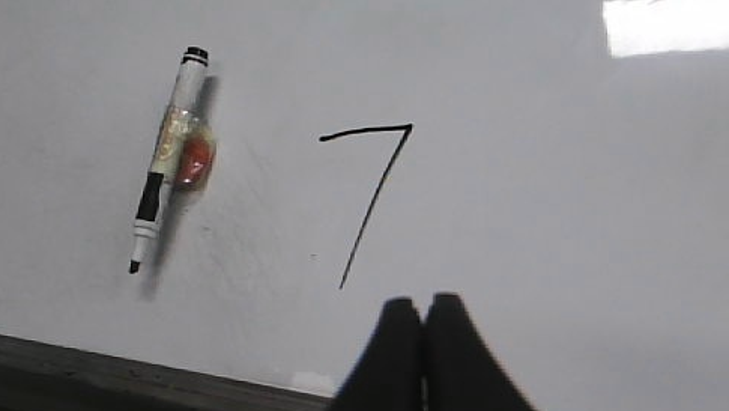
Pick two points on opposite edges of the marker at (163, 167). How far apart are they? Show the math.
Real size ≈ 13.6 cm
Endpoints: (131, 273), (200, 48)
Apparent size = √((200 - 131)² + (273 - 48)²) = 235 px
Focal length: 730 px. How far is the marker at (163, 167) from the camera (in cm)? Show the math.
Distance = focal length · real size / apparent size = 730 · 13.6 / 235 = 42.2 cm
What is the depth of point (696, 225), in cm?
32.3
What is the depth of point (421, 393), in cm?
8.8
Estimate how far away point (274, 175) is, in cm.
42.4
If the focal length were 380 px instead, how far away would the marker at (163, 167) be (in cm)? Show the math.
Distance = focal length · real size / apparent size = 380 · 13.6 / 235 = 22.0 cm
